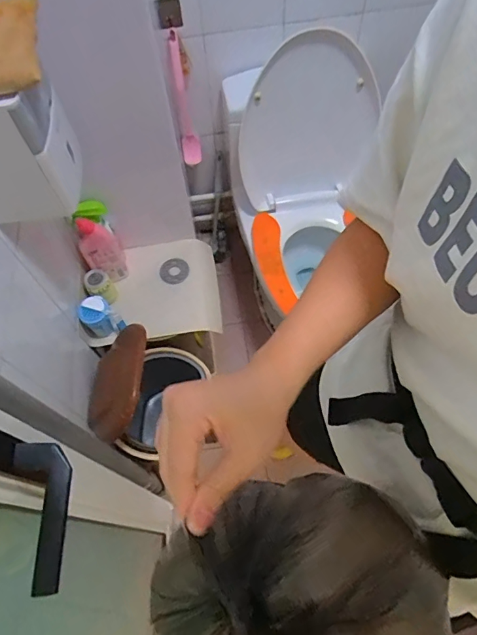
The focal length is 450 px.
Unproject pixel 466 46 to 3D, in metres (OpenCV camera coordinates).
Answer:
(0.125, -0.149, 0.241)

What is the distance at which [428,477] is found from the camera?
0.41 metres

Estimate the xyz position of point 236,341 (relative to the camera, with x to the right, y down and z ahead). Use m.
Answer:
(-0.007, 0.079, 1.514)

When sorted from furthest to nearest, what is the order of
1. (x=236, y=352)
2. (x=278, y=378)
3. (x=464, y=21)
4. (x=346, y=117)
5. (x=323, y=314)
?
(x=236, y=352), (x=346, y=117), (x=323, y=314), (x=278, y=378), (x=464, y=21)

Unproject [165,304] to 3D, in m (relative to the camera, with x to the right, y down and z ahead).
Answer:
(-0.194, -0.035, 1.175)

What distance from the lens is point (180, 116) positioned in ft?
3.98

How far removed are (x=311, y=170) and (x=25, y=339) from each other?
84.4cm

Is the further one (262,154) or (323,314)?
(262,154)

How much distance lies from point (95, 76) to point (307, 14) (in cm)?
53.8

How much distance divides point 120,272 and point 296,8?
0.79 metres

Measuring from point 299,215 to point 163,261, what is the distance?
1.320 ft

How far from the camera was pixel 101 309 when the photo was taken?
107.3 cm

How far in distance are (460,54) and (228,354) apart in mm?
1305

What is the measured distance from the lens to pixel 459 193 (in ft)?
0.88

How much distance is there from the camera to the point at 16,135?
1.934 feet

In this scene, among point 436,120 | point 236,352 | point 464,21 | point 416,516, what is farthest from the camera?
point 236,352

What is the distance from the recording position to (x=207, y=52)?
1127 mm

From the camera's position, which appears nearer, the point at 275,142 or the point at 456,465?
the point at 456,465

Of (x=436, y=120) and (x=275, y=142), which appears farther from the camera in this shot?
(x=275, y=142)

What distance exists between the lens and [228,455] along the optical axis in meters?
0.29

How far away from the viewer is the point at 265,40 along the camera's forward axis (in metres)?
1.13

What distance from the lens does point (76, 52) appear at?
3.065 feet

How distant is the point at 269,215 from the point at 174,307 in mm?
375
